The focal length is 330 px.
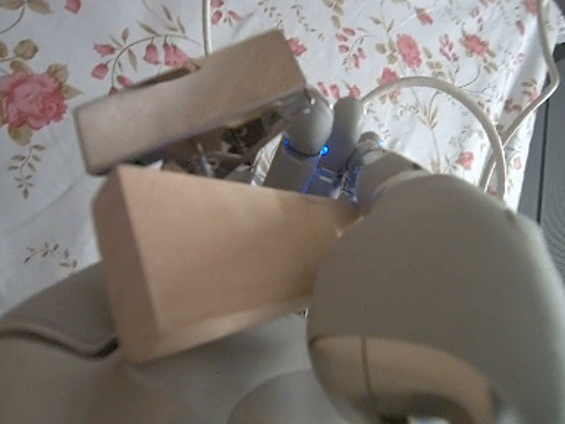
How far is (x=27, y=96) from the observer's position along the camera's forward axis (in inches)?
13.61

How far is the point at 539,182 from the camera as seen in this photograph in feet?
4.98

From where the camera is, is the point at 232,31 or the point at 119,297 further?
the point at 232,31

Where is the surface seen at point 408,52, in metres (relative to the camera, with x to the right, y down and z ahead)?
(0.238, -0.275, 0.620)

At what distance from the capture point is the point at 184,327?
5.6 cm

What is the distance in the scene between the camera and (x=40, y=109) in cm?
34.9

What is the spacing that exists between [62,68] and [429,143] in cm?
54.5

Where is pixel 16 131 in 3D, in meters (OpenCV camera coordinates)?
(-0.258, -0.072, 0.337)

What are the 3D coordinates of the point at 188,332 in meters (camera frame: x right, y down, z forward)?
(-0.016, 0.019, 0.056)

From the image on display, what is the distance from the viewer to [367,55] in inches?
22.53

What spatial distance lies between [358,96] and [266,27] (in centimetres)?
17.3

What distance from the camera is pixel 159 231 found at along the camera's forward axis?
0.204 ft

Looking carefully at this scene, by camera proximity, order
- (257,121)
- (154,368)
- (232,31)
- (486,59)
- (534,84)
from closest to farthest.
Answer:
1. (154,368)
2. (257,121)
3. (232,31)
4. (486,59)
5. (534,84)

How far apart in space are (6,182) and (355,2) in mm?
564

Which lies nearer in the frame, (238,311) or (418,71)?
(238,311)

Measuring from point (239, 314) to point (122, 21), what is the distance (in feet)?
1.46

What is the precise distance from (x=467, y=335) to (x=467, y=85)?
752 mm

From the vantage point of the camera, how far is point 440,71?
0.65 m

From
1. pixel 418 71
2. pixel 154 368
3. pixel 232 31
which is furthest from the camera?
pixel 418 71

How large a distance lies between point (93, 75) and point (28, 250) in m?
0.18

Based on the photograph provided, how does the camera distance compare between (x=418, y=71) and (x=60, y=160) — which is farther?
(x=418, y=71)

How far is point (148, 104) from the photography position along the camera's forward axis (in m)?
0.10

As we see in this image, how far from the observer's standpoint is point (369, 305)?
0.06 m
